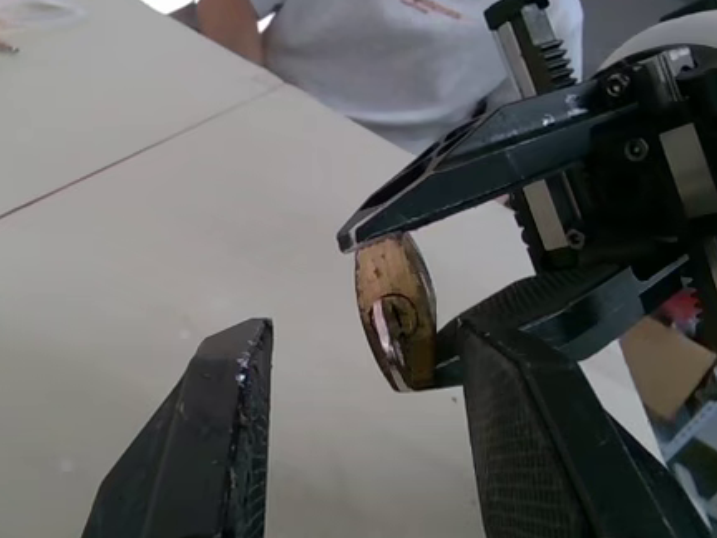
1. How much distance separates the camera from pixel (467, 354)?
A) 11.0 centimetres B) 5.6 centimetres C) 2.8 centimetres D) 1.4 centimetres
A
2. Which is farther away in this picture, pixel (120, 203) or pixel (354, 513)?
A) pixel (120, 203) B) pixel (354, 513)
A
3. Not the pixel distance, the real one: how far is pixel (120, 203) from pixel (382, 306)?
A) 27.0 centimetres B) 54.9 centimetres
A
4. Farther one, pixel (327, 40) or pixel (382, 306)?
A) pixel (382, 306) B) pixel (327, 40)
B
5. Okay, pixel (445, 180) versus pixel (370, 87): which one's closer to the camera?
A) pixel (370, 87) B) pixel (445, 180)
B
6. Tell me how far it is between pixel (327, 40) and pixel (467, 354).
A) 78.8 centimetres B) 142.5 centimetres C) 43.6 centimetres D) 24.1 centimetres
A
